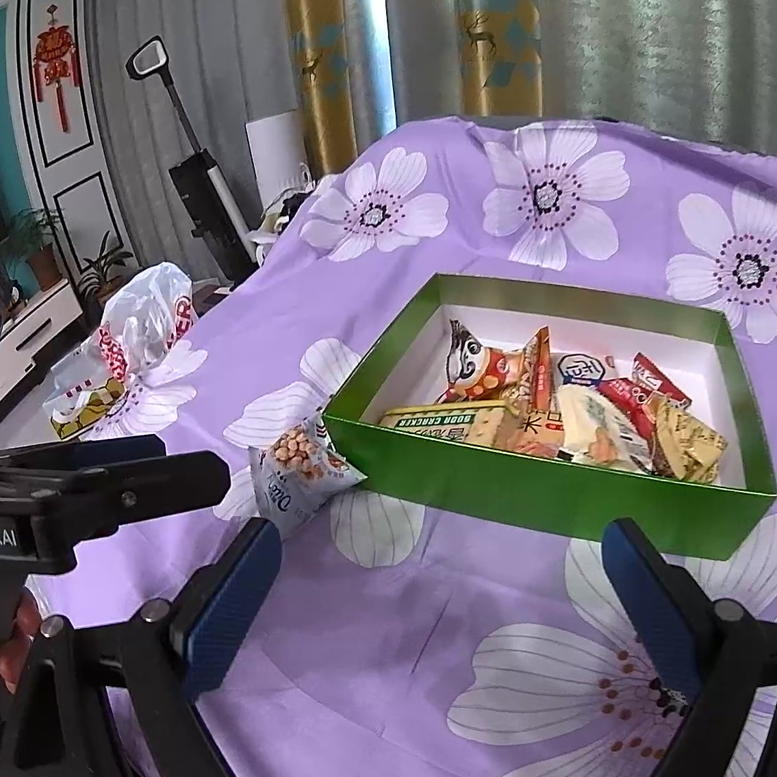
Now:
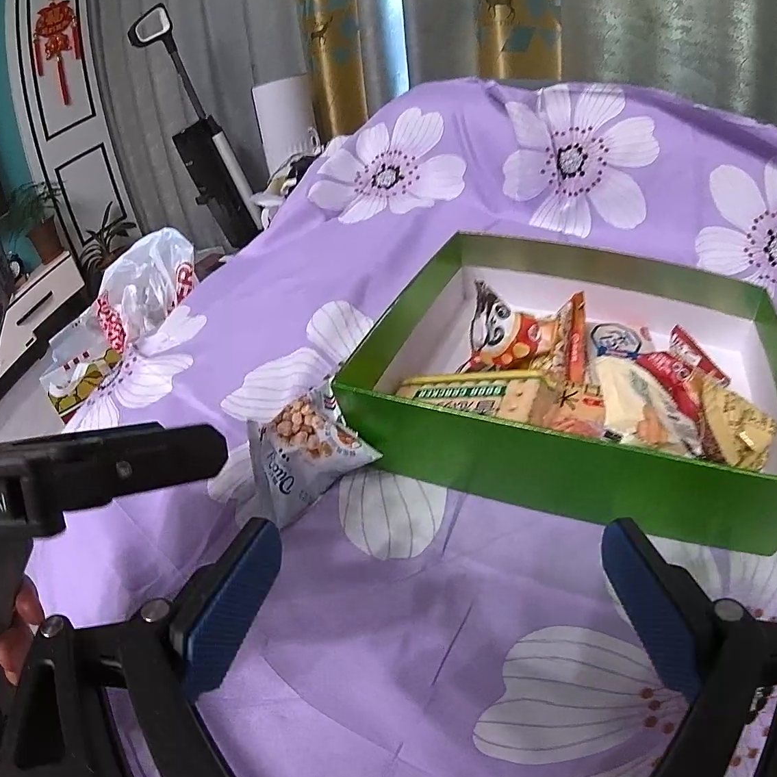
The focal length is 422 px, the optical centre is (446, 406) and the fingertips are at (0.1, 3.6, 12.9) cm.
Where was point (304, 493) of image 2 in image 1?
[299, 510]
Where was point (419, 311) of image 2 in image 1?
[401, 347]
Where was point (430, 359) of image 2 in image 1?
[412, 391]
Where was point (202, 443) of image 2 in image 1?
[203, 473]
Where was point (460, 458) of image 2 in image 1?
[435, 478]
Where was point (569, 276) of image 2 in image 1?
[539, 311]
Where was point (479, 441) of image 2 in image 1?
[452, 463]
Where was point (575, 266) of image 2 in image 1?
[545, 302]
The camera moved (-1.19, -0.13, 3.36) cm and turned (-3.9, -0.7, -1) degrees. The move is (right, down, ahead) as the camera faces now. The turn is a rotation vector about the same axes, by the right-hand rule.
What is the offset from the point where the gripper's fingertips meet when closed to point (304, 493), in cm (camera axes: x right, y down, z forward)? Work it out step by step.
In image 1: (299, 510)
Lens distortion: too large to triangulate
Estimated depth ≈ 23.2 cm
Right of the camera ≈ -8.3 cm
Down from the camera ≈ 5.0 cm
From the fingertips = (right, down, depth) − fingertips = (-8.3, 5.0, 23.2) − (0.1, 3.6, 12.9) = (-8.4, 1.4, 10.3) cm
Would closing now pinch that exact spot? no
